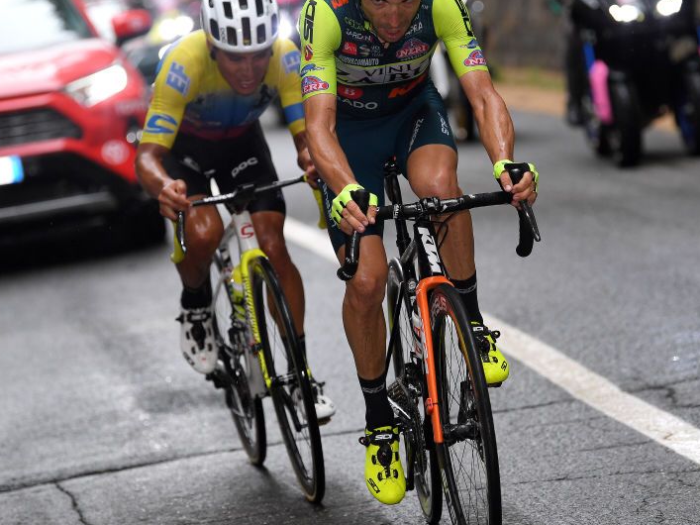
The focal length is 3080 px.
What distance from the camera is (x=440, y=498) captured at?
9703mm

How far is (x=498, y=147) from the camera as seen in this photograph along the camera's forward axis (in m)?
9.59

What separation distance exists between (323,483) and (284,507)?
0.31 m

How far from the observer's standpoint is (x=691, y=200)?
2084cm

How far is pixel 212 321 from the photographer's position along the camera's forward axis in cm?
1285

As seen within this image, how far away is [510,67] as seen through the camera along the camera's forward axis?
4740 centimetres

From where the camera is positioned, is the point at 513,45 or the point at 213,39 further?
the point at 513,45

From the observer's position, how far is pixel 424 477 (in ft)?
32.9

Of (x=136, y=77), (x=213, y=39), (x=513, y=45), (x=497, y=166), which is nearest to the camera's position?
(x=497, y=166)

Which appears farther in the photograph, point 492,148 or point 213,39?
point 213,39

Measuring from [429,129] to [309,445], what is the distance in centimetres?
120

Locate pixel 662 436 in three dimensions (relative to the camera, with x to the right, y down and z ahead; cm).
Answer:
(114, 63, 1125)

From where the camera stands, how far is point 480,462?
8663 mm

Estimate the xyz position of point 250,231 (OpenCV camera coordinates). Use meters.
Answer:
(-0.38, -0.12, 11.62)

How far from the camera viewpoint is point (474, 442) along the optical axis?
8.79 m

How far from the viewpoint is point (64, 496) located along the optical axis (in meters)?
11.6

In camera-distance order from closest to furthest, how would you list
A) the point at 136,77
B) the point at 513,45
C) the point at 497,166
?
the point at 497,166
the point at 136,77
the point at 513,45

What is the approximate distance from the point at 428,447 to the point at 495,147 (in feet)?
3.14

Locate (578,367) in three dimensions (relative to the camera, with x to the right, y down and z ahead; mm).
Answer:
(1002, 462, 13487)

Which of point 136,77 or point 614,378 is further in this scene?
point 136,77

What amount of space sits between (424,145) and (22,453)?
3326mm

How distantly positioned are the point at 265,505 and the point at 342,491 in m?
0.28

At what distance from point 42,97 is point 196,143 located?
8.55 metres
